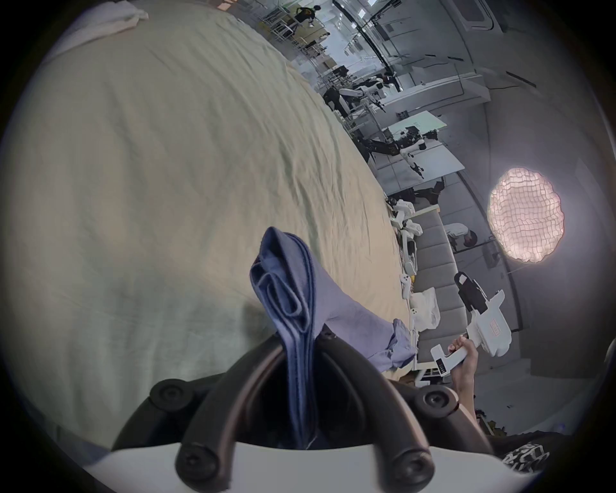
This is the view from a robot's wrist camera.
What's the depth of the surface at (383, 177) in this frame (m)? 3.174
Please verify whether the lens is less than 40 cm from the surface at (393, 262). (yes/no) no
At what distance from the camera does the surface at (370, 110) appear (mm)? 3106
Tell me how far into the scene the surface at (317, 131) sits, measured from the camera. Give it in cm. 44.8
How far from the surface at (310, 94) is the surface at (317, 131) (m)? 0.308
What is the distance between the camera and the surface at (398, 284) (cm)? 77.7
